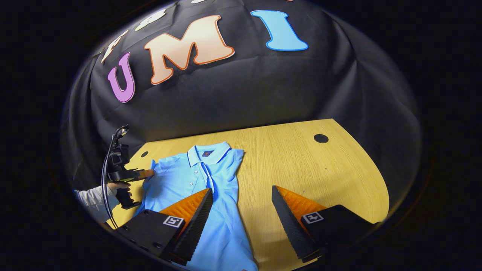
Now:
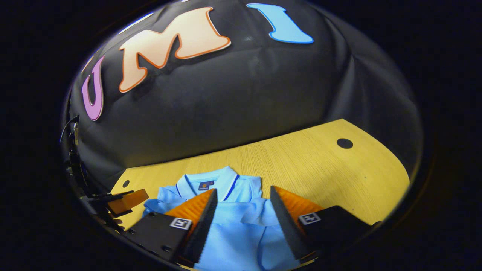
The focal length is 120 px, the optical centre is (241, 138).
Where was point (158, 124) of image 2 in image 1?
[180, 109]
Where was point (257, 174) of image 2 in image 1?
[243, 148]
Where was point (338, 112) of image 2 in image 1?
[330, 112]
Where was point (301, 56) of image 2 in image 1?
[293, 62]
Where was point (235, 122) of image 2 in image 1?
[235, 112]
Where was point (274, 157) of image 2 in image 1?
[259, 140]
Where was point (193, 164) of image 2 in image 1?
[202, 140]
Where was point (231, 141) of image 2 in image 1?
[231, 125]
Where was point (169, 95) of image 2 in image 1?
[190, 90]
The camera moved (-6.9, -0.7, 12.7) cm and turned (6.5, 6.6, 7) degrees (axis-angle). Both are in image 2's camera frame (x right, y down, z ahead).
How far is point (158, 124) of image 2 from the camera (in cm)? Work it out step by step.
Same point in image 1: (180, 109)
Lens distortion: too large to triangulate
Depth by eye ≈ 30.3 cm
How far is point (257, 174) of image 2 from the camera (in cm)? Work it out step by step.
Same point in image 1: (243, 148)
Lens distortion: too large to triangulate
Depth by eye ≈ 27.4 cm
